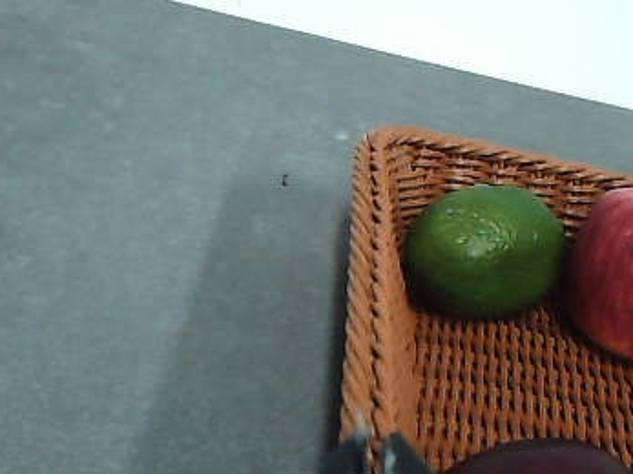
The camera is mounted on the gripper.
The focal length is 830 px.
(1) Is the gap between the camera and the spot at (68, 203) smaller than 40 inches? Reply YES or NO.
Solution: YES
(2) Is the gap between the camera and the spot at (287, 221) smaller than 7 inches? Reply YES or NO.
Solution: NO
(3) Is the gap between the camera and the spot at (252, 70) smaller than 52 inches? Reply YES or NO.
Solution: YES
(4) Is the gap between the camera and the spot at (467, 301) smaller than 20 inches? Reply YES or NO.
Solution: YES
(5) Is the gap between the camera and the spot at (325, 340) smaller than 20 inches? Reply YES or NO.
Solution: YES
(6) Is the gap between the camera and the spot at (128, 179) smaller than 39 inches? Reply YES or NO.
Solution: YES
